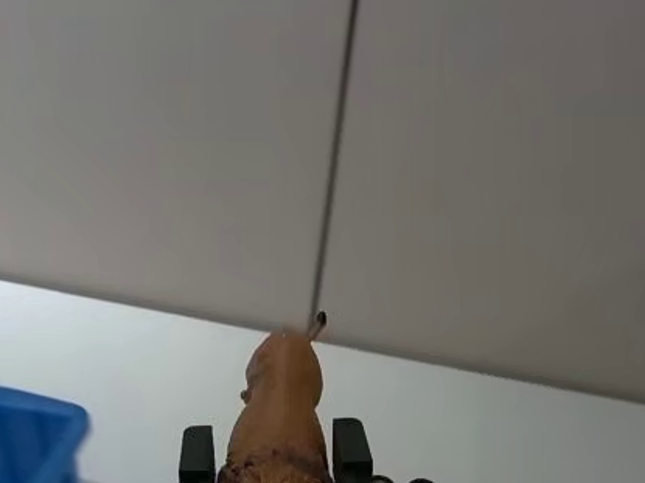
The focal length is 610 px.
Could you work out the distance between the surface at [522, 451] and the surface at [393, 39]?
300 millimetres.

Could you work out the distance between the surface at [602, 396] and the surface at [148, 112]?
426 millimetres.

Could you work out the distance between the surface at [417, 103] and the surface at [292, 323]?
212 millimetres.

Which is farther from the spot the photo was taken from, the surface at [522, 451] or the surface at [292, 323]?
The surface at [292, 323].

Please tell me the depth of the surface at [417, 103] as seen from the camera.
440 millimetres.

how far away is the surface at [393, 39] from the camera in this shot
424 millimetres.

